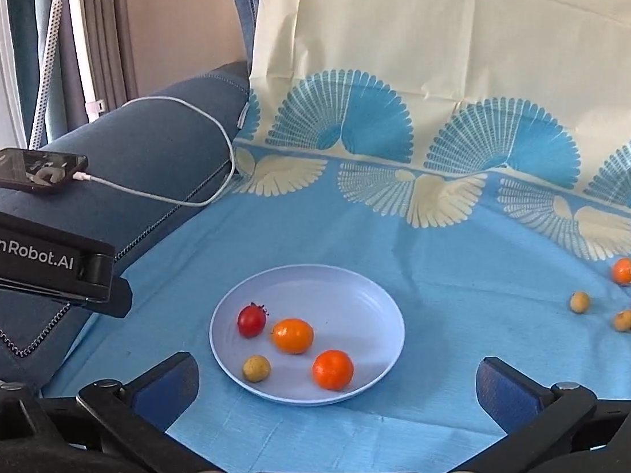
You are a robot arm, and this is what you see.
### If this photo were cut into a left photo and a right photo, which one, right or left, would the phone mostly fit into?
left

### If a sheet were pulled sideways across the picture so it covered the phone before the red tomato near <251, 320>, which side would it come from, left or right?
left

